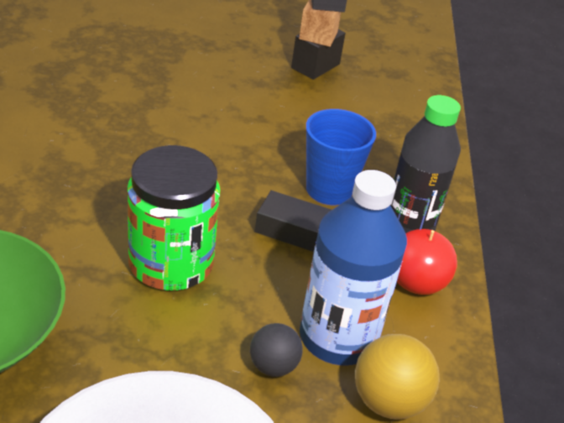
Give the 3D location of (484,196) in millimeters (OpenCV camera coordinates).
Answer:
(490, -35, 2013)

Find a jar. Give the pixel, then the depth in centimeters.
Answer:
(172, 216), 67.8 centimeters

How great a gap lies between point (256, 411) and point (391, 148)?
0.446 m

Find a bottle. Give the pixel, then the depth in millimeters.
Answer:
(353, 272), 628 millimeters

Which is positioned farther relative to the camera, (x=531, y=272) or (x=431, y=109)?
(x=531, y=272)

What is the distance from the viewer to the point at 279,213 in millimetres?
794

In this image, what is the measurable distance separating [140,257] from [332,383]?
19.6cm

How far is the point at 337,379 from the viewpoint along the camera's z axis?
688mm

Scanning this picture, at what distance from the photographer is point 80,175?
844 millimetres

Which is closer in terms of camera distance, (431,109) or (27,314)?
(27,314)

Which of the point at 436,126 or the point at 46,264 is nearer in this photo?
the point at 46,264

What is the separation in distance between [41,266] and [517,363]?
1.163 metres

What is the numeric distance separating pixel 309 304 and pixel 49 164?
33.4cm

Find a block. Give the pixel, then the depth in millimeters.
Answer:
[316, 55], 1008 millimeters

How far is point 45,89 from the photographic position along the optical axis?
3.119 feet

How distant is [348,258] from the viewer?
62.3cm

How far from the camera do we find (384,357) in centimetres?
63.1

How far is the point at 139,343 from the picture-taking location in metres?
0.693

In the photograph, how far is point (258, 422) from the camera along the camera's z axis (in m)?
0.576

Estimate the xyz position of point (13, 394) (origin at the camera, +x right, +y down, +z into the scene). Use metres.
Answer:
(-0.206, 0.141, 0.642)
